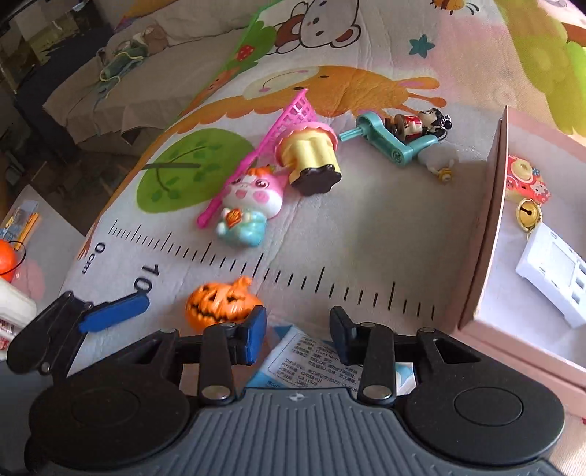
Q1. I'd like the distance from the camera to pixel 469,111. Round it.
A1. 26 cm

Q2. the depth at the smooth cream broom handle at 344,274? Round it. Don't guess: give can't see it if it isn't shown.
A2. can't see it

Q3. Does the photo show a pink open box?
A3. Yes

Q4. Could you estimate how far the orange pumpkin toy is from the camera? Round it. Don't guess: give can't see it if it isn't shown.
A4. 16 cm

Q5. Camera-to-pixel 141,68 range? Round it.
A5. 99 cm

